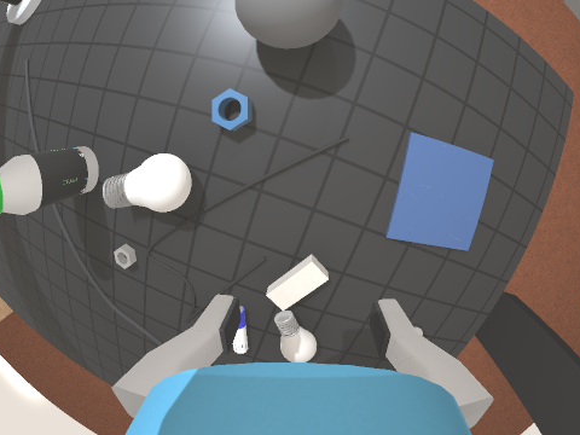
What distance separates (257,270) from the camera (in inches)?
8.38

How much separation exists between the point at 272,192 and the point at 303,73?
0.091m

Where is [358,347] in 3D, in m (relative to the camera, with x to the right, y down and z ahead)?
(0.067, 0.129, 0.232)

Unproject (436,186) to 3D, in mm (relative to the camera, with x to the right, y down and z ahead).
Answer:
(114, -24, 180)

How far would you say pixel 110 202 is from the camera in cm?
17.1

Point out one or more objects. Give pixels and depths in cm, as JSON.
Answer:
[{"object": "nut", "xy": [221, 105], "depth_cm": 16.9}, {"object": "bulb", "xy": [295, 338], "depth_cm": 20.1}, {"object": "battery", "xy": [241, 335], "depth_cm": 21.9}, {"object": "block", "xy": [297, 283], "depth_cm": 19.9}, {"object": "tile", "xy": [439, 193], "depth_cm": 18.2}, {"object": "bottle", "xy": [36, 181], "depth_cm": 12.5}]

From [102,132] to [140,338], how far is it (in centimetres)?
22.8

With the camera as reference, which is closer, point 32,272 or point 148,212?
point 148,212

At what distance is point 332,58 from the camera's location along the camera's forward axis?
0.162 m

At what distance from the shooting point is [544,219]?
979mm

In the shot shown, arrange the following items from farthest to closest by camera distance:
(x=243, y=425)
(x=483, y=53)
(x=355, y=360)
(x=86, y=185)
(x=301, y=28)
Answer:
(x=355, y=360), (x=86, y=185), (x=483, y=53), (x=301, y=28), (x=243, y=425)

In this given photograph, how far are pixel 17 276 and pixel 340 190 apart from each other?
0.500 m

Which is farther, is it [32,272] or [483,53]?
[32,272]

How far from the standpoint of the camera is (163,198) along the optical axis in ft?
0.524

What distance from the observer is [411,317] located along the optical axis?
0.720ft

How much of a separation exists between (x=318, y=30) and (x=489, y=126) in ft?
0.524

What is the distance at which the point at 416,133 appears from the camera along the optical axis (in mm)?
174

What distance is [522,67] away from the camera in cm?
14.3
